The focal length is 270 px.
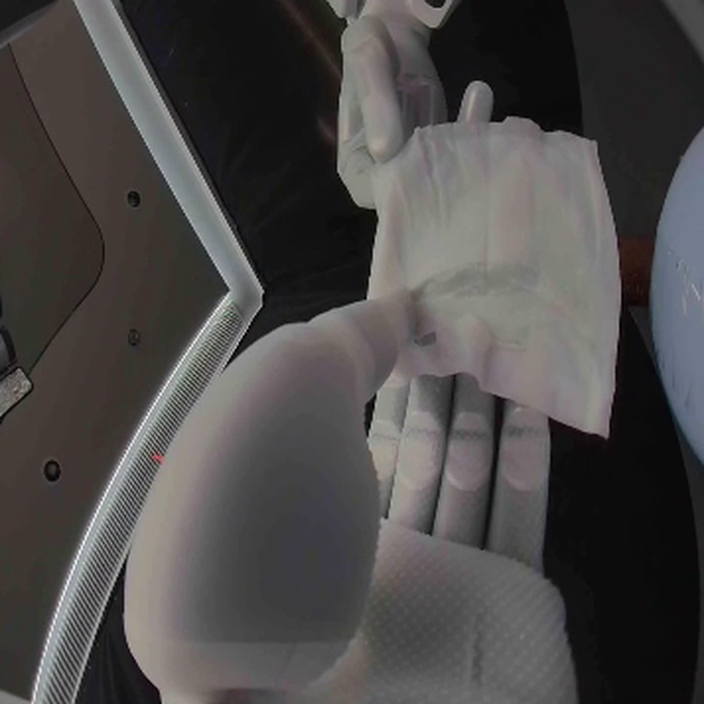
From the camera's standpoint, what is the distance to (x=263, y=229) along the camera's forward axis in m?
1.348

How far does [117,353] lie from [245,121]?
0.991 metres

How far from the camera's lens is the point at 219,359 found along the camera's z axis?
1.290 m

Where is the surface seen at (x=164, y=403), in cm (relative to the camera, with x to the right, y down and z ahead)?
(-85.8, 17.0, 102.9)

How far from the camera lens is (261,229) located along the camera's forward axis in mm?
1355

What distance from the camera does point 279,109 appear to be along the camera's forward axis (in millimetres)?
918

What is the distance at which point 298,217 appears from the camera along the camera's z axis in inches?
48.28

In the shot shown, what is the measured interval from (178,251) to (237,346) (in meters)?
0.514

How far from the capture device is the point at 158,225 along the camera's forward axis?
3.453 feet

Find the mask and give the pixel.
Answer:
(509, 281)

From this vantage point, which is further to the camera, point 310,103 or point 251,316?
point 251,316

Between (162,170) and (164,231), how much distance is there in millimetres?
280

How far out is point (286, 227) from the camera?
1.285 meters

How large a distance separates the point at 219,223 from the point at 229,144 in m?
0.372

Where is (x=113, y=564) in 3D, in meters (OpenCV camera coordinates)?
(-1.012, 0.698, 0.691)

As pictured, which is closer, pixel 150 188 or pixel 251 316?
pixel 150 188

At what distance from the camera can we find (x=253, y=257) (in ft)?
4.957
